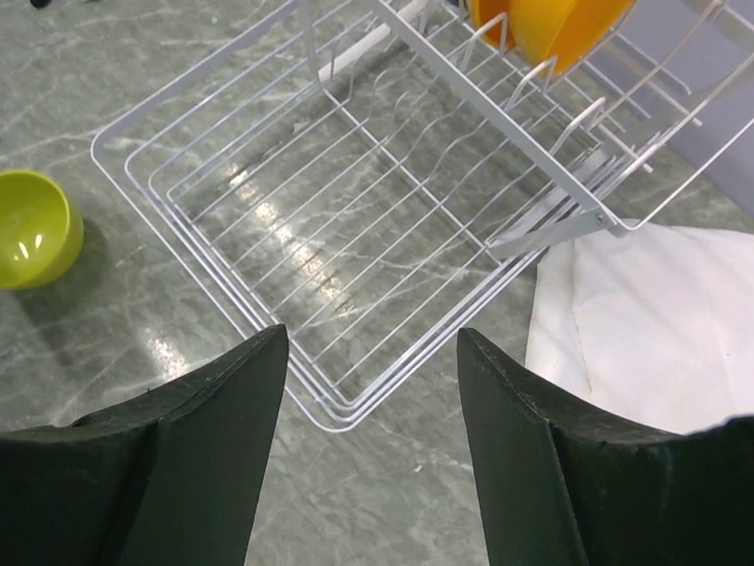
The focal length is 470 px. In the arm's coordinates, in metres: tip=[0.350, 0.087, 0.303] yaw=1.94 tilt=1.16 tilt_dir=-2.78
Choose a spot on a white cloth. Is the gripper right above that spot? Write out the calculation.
White cloth: at (642, 329)
Going straight down, the gripper lands at: (377, 389)
Offset right in the image ≈ 0.245 m
Offset up in the image ≈ 0.054 m
Image right, in the arm's axes = (cos(yaw), sin(yaw)) = (cos(1.94), sin(1.94)) = (-0.361, 0.933)
Image up, in the arm's axes = (-sin(yaw), cos(yaw)) = (-0.933, -0.361)
Move = offset right * image right + offset up * image up = 0.245 * (-0.361, 0.933) + 0.054 * (-0.933, -0.361) = (-0.139, 0.209) m
Target = tip + move = (0.350, 0.087) + (-0.139, 0.209) = (0.211, 0.296) m
Length of the move = sqrt((-0.139)^2 + 0.209^2) = 0.251 m
Lined up (within 0.02 m)? 0.251 >= 0.02, so no
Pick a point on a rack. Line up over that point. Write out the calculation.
Rack: at (359, 168)
Going straight down, the gripper lands at: (377, 389)
Offset right in the image ≈ -0.021 m
Offset up in the image ≈ 0.226 m
Image right, in the arm's axes = (cos(yaw), sin(yaw)) = (cos(1.94), sin(1.94)) = (-0.361, 0.933)
Image up, in the arm's axes = (-sin(yaw), cos(yaw)) = (-0.933, -0.361)
Move = offset right * image right + offset up * image up = -0.021 * (-0.361, 0.933) + 0.226 * (-0.933, -0.361) = (-0.203, -0.101) m
Target = tip + move = (0.350, 0.087) + (-0.203, -0.101) = (0.147, -0.014) m
Length of the move = sqrt((-0.203)^2 + (-0.101)^2) = 0.227 m
Lined up to begin with (within 0.02 m)? 0.227 >= 0.02, so no
